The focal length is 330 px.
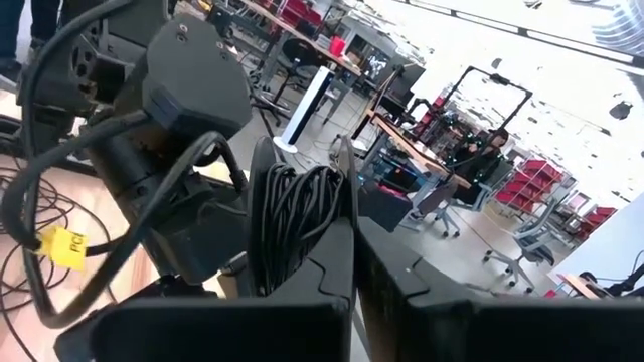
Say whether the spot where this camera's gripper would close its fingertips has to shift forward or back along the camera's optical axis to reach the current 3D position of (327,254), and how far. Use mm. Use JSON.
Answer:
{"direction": "back", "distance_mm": 34}

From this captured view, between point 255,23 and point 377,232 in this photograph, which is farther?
point 255,23

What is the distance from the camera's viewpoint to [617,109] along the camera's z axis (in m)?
3.90

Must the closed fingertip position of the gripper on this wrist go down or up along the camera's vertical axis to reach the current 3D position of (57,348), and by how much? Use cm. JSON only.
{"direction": "down", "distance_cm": 7.7}

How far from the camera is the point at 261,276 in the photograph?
126 millimetres

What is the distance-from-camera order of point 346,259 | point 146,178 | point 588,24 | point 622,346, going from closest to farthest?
point 622,346
point 346,259
point 146,178
point 588,24

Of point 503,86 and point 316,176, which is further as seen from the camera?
point 503,86

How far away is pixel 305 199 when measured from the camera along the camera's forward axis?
127mm

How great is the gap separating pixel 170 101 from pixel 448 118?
3.55 metres

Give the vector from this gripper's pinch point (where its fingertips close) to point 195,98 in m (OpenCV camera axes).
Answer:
(-0.081, -0.064, 0.075)

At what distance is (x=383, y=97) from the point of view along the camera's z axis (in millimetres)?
3530

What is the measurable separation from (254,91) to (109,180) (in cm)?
386.0

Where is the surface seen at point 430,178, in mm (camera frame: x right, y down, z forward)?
(1072, 0, 3168)

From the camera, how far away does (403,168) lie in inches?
125.50

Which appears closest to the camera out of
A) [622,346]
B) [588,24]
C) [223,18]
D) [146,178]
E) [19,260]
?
[622,346]

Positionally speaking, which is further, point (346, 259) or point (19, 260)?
point (19, 260)

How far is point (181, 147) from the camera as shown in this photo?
8.22 inches

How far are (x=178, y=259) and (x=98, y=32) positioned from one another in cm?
18.0

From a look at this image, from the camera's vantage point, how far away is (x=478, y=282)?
10.516ft

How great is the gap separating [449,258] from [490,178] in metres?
0.94

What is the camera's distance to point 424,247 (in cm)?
319.5

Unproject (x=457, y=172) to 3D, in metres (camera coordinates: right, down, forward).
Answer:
(1.381, -0.061, 3.265)

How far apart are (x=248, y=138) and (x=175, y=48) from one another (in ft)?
9.70

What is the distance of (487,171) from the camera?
332.2 centimetres

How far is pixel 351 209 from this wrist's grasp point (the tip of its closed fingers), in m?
0.008

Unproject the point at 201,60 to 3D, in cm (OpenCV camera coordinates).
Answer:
(-7.2, -7.2, 19.7)

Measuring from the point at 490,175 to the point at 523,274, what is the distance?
4.077 feet
